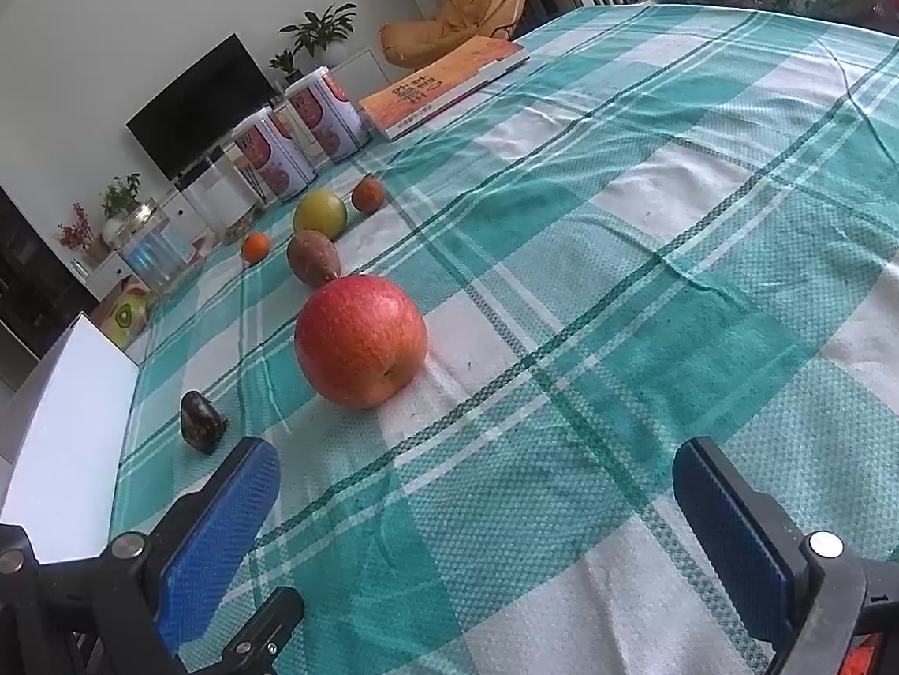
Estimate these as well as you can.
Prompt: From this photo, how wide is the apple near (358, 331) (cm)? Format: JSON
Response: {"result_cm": 6.6}

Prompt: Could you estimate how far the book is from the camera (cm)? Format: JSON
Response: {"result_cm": 56.6}

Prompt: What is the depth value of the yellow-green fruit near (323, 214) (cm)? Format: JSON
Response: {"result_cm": 41.2}

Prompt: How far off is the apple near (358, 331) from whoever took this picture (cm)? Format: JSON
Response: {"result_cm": 21.8}

